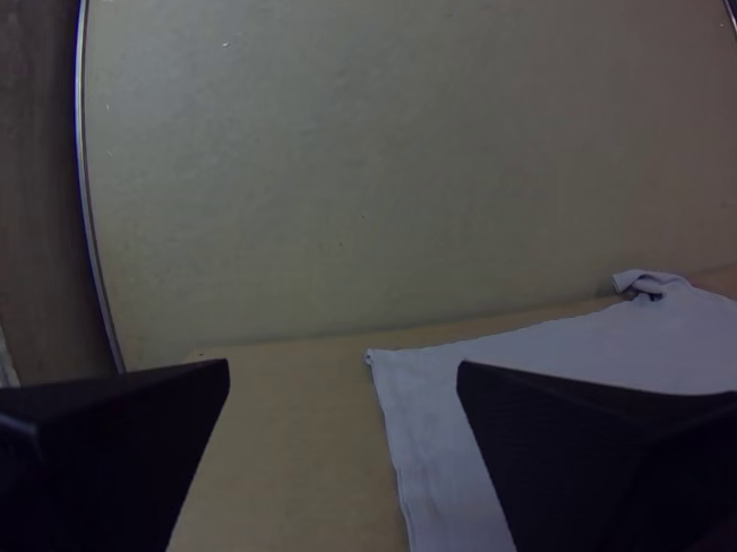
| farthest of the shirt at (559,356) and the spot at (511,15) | the spot at (511,15) |
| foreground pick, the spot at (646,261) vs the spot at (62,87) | the spot at (62,87) |
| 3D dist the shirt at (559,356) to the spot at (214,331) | 50 cm |
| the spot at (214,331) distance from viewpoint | 59 cm |
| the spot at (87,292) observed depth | 54 cm |
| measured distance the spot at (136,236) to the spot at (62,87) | 31 cm |
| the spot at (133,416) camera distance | 6 cm |
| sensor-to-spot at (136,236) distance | 54 cm |
